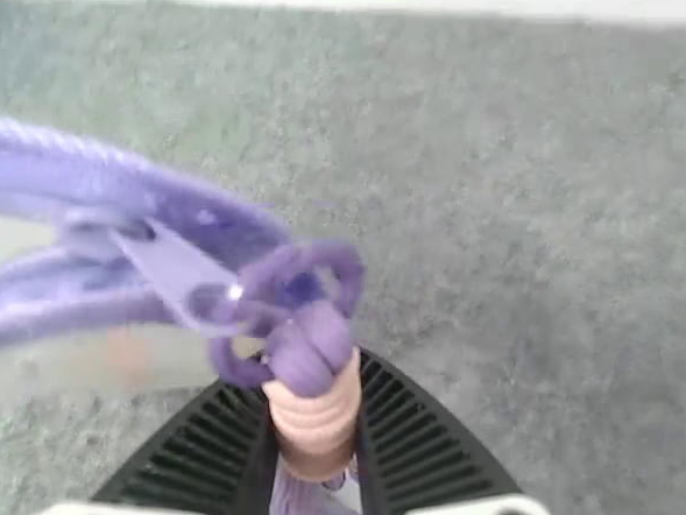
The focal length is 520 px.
Query: distance from the spot at pixel <299, 71> to the spot at pixel <419, 373> in cm? Leave out the unit.
Result: 24.2
Query: distance from the spot at pixel <636, 459> to the spot at pixel <474, 53> in cm? Leave out the unit.
Result: 27.5
Query: distance from the spot at pixel <82, 263> to the spot at pixel <87, 224> in cm? Leave out the unit.
Result: 0.8
Query: For my depth test, please say which of the spot at pixel <299, 71> and the spot at pixel <419, 373> is the farther object.
Result: spot at pixel <299, 71>
Query: How much distance separates the camera from the spot at pixel <87, 224> in cm? Leave out the unit.
Result: 9.0
Query: How far away does the spot at pixel <474, 53> sit from the point where this was shot in cm? Leave out the unit.
Result: 36.9
Query: Farther one, the spot at pixel <82, 263> or the spot at pixel <368, 223>?
Result: spot at pixel <368, 223>
